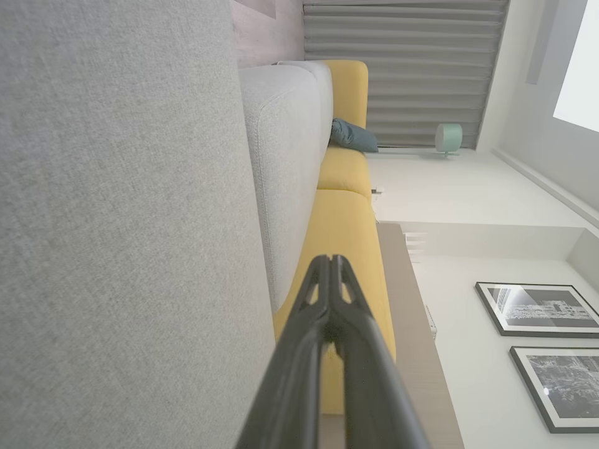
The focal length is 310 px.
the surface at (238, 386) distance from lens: 347 mm
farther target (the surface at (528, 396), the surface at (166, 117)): the surface at (528, 396)
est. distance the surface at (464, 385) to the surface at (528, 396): 268 mm
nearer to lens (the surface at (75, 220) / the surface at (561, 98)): the surface at (75, 220)
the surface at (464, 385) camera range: 1247 mm
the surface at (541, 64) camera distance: 2808 mm
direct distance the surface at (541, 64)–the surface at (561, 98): 659 mm
